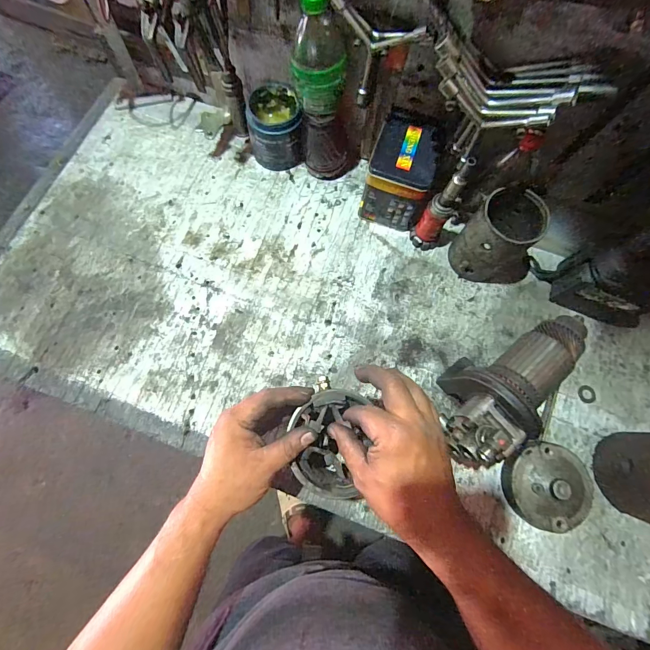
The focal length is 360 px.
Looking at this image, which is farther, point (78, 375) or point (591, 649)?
point (78, 375)

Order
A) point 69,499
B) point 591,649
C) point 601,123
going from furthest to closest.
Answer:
1. point 69,499
2. point 601,123
3. point 591,649

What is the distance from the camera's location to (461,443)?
44.4cm

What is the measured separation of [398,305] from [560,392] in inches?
11.09

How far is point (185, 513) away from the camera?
353 millimetres

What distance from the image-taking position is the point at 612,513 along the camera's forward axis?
0.54 meters

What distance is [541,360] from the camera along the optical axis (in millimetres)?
459

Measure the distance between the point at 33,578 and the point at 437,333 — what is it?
4.887ft

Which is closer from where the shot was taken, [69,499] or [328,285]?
[328,285]

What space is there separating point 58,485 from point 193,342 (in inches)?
45.11

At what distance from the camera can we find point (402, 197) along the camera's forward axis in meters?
0.55

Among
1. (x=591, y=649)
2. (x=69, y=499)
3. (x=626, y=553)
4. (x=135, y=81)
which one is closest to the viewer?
(x=591, y=649)

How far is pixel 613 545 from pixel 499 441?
1.034 ft

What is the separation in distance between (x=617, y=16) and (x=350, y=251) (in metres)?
0.40

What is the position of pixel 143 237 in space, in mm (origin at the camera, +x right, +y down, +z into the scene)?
(-309, -150, 605)

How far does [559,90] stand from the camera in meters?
0.39

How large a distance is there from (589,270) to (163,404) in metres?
0.65

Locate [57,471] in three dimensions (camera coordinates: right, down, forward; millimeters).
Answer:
(-957, 520, 1284)

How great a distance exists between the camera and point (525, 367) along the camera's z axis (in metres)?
0.46

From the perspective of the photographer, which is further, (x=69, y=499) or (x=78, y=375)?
(x=69, y=499)

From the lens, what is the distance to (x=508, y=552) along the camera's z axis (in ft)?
1.67

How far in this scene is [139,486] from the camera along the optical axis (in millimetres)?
1299

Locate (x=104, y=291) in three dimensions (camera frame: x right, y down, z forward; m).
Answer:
(-0.356, -0.055, 0.573)
